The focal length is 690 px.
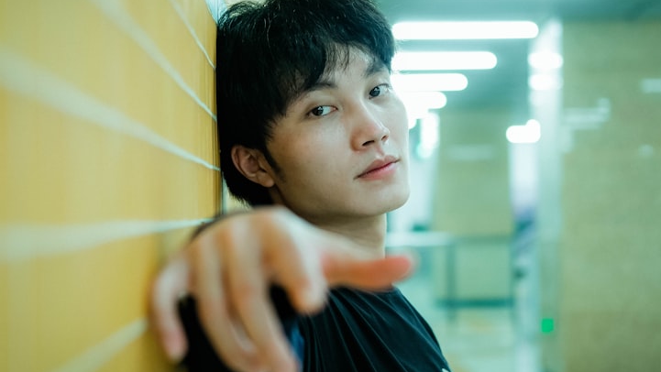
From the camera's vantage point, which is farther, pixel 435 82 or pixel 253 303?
pixel 435 82

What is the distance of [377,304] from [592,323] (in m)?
5.41

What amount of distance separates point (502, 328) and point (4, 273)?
9.96 metres

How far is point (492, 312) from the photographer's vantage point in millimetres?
11566

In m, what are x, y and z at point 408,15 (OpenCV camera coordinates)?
(0.66, -1.45, 5.81)

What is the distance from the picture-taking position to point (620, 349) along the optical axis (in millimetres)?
6117

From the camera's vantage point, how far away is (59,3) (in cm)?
46

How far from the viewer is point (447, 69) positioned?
821 cm

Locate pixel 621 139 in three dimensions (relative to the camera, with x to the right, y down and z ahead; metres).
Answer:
(2.61, -0.41, 6.08)

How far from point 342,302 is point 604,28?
5732 millimetres

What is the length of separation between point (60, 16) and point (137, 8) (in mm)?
214

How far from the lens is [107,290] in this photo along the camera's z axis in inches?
22.4

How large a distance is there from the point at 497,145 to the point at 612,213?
6709 millimetres

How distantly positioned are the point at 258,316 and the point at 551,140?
6343 millimetres

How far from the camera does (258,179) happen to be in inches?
56.1

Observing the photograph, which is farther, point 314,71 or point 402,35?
point 402,35

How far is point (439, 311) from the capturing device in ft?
38.1

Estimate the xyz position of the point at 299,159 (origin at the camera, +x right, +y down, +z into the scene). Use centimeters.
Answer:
(-6, -5, 129)

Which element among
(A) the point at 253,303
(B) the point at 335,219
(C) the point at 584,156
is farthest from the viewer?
(C) the point at 584,156

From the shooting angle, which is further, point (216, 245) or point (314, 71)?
point (314, 71)

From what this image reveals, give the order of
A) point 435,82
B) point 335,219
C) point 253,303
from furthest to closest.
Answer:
point 435,82, point 335,219, point 253,303

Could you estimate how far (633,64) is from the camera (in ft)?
20.0

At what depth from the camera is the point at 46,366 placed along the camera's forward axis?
17.4 inches
